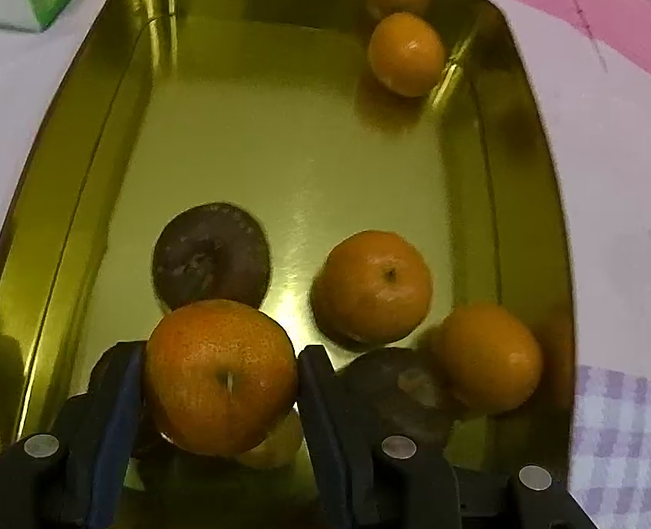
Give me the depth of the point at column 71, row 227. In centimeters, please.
15.5 cm
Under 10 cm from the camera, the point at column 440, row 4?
nope
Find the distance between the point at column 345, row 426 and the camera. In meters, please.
0.089 m
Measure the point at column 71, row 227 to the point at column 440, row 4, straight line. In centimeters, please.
19.2 cm
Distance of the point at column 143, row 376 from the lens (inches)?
4.3 in
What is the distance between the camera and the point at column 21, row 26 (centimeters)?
18.7 cm
